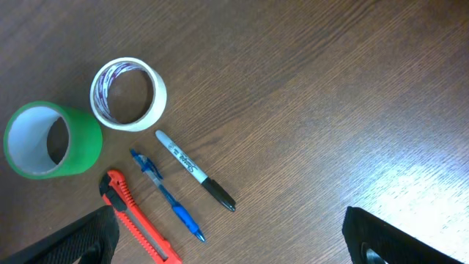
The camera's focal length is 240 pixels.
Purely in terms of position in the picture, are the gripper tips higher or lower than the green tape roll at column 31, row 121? lower
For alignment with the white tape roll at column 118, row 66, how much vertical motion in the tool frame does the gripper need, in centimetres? up 2.1
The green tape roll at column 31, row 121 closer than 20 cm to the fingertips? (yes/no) no
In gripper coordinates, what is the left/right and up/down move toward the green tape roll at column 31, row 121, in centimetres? left 24.8 / down 3.8
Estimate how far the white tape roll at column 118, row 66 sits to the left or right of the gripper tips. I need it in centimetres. left 14.7
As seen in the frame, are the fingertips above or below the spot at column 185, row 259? above
